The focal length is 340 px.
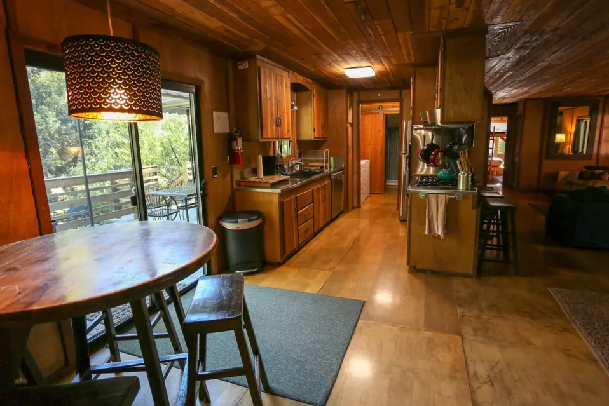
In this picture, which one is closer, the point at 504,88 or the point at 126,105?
the point at 126,105

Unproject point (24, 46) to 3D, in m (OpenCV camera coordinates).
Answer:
(-1.56, -0.87, 1.87)

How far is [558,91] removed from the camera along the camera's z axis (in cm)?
662

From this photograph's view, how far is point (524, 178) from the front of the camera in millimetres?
8242

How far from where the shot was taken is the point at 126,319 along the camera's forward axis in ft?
8.74

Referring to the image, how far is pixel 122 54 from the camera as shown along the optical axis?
141 cm

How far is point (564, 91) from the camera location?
6.64 m

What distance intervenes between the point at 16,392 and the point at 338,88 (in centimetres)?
585

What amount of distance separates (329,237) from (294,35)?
9.07 feet

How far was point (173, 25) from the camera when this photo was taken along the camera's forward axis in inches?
103

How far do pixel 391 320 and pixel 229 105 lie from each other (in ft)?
8.97

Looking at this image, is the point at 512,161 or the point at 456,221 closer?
the point at 456,221

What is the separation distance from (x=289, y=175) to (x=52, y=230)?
10.5 feet

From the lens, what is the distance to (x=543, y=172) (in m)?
8.09

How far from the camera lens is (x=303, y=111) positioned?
5.45m

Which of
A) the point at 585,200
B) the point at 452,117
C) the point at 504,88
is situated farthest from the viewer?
the point at 504,88

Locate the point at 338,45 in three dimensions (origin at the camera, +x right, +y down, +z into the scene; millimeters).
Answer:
(340, -1575, 3330)

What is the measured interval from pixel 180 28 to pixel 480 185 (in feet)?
14.3

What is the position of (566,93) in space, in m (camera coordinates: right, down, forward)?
(5.55, -2.32, 7.05)

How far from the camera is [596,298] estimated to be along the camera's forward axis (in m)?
2.87

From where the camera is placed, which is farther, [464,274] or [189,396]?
[464,274]

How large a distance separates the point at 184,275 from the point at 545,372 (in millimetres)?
2196

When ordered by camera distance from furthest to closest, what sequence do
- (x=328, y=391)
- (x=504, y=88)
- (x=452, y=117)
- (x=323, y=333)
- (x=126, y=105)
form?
1. (x=504, y=88)
2. (x=452, y=117)
3. (x=323, y=333)
4. (x=328, y=391)
5. (x=126, y=105)
